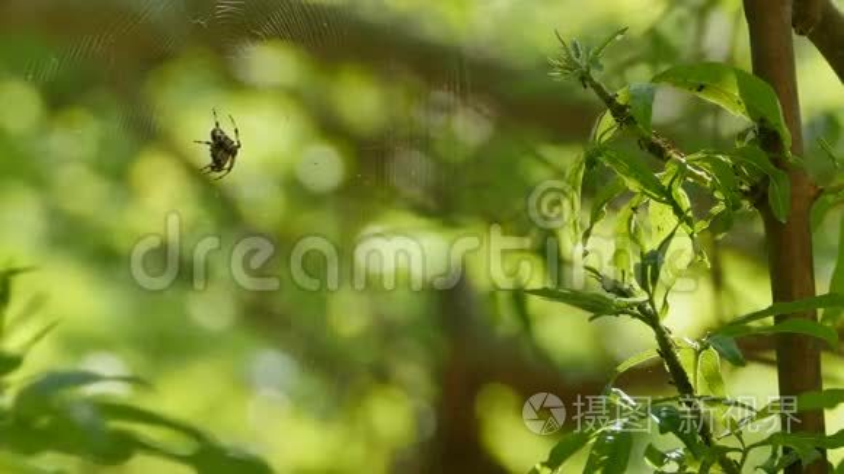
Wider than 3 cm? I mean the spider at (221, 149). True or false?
false

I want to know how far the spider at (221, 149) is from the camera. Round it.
~60 cm

